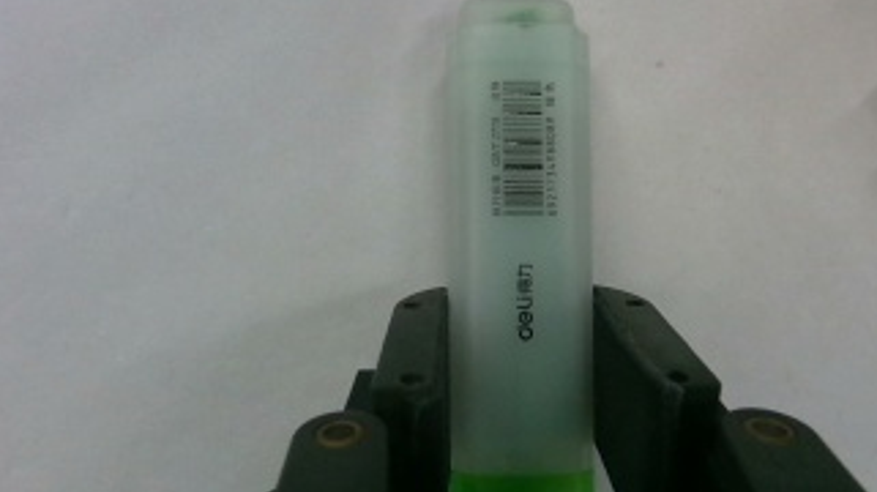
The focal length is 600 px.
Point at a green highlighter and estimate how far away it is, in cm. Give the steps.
Pixel: (520, 83)
Edges: (453, 310), (589, 309)
Span in pixels = √((589 - 453)² + (310 - 309)²) = 136 px
Real span ≈ 2.0 cm
Depth = focal length · real span / span in pixels = 600 · 2.0 / 136 = 8.8 cm
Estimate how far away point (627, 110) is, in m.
0.12
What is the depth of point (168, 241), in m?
0.11
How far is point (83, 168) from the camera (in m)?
0.11
